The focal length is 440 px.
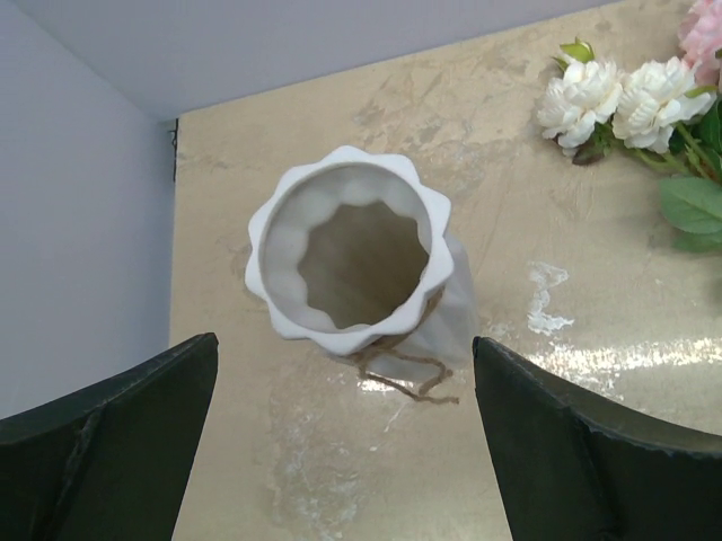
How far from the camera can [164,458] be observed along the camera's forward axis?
4.28 inches

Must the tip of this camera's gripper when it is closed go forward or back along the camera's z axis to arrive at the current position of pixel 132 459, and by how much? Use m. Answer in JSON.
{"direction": "back", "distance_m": 0.055}

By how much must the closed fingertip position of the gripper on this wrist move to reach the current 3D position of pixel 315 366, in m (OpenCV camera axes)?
(-0.038, 0.056, 0.235)

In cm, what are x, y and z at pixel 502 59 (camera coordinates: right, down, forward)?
(12.7, -20.3, 41.3)

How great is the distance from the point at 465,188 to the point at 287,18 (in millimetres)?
222

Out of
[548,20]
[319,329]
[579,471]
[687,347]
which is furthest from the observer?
[548,20]

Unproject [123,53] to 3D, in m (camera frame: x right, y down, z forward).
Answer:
(-0.234, -0.211, 0.415)

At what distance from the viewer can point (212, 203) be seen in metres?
0.455

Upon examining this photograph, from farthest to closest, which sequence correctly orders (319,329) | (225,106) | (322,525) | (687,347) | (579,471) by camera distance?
(225,106) > (322,525) > (687,347) > (319,329) > (579,471)

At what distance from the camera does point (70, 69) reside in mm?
403

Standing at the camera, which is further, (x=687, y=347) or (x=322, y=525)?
(x=322, y=525)

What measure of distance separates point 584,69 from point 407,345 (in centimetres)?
29.2

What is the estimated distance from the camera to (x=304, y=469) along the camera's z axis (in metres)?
0.363

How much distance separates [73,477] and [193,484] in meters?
0.359

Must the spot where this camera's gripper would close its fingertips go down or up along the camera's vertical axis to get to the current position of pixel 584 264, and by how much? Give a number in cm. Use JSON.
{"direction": "up", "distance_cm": 3.2}

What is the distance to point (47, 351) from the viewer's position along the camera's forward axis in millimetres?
335

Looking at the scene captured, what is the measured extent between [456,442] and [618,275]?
7.14 inches

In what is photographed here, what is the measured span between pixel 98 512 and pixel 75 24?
44.8 cm

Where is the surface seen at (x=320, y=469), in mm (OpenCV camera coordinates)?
(-39, 161, 360)

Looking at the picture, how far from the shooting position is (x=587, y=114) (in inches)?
13.13

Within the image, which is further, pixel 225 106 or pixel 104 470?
pixel 225 106

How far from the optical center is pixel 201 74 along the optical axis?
0.448m

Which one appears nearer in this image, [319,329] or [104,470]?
[104,470]

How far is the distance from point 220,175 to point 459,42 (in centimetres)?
27.7

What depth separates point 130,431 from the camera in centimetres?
9.3

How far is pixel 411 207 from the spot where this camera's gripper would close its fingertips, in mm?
53

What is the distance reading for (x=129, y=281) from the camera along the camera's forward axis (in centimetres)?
42.3
